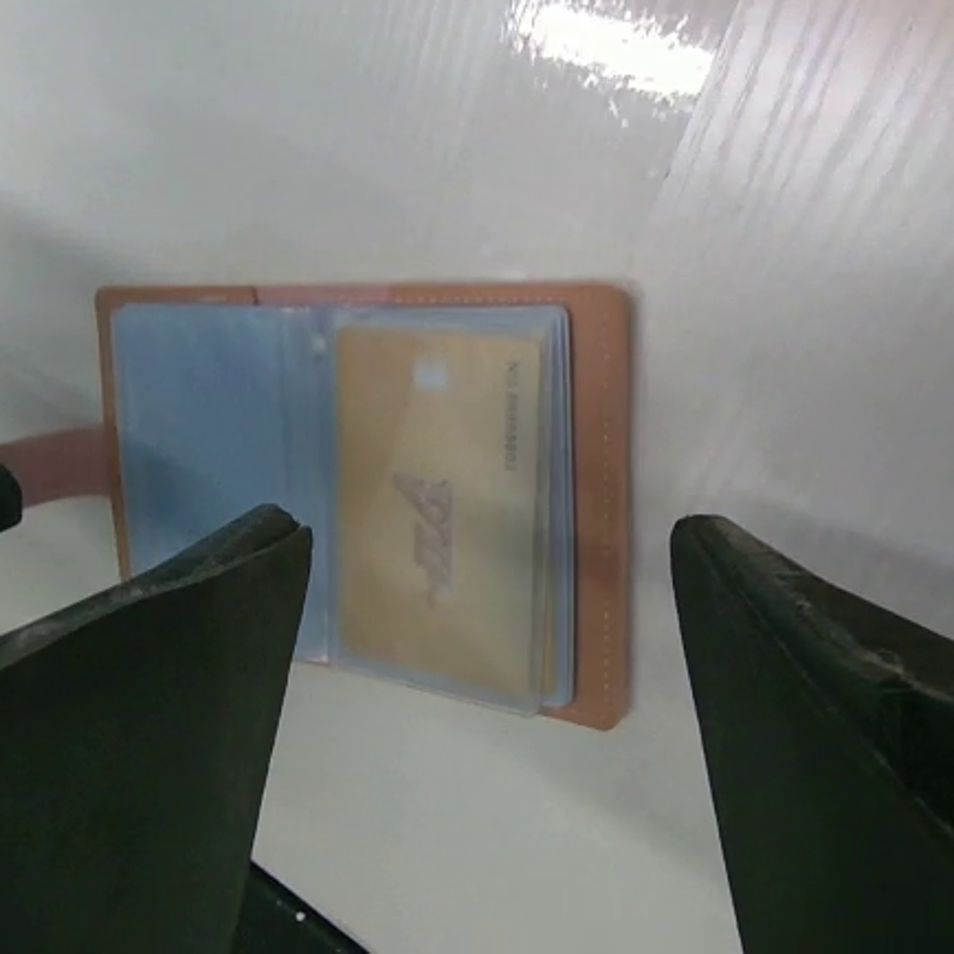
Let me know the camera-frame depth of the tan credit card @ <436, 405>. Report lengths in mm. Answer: 205 mm.
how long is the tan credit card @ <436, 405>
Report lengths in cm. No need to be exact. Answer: 9 cm.
